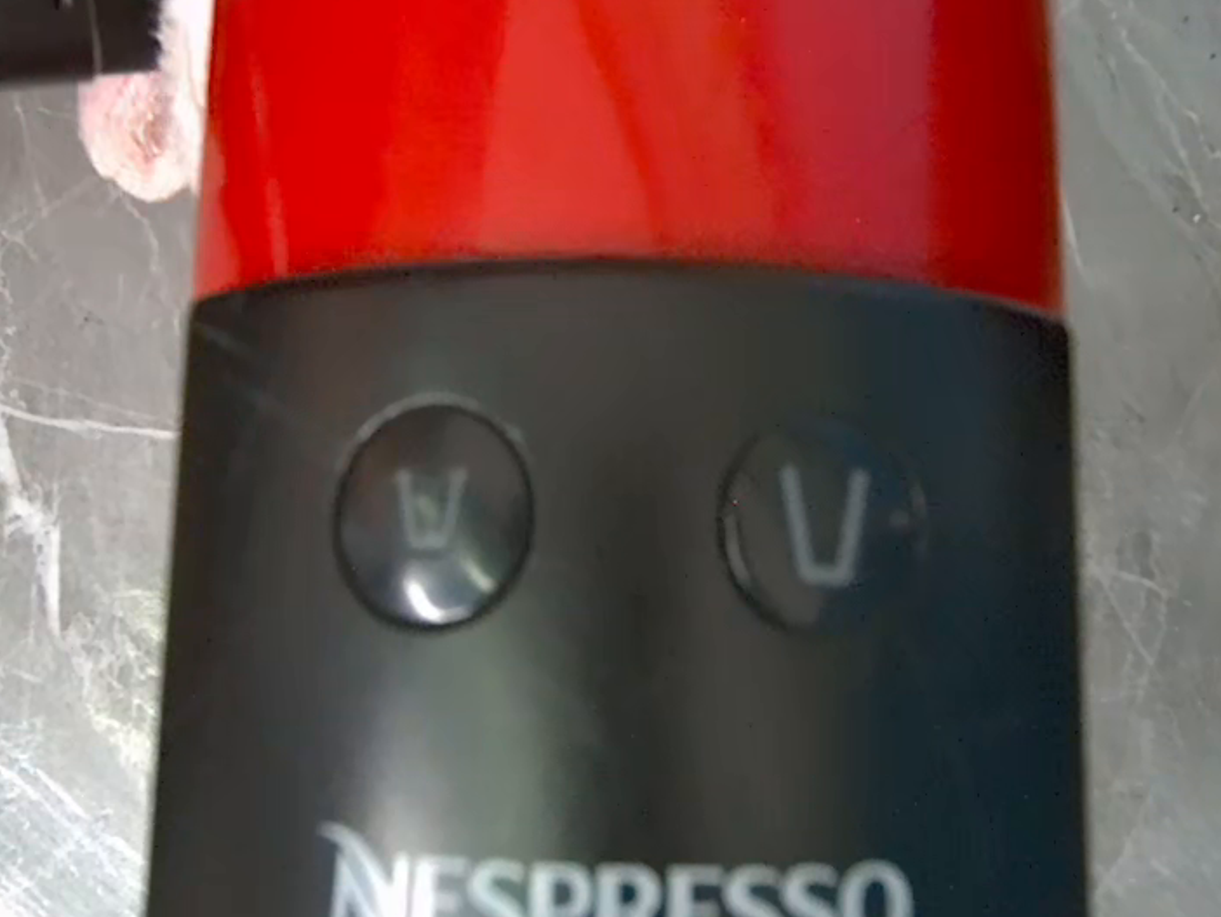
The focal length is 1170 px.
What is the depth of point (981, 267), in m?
0.088
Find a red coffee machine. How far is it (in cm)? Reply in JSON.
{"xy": [618, 465], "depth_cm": 7.7}
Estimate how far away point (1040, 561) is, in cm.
8.6
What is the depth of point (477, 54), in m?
0.084
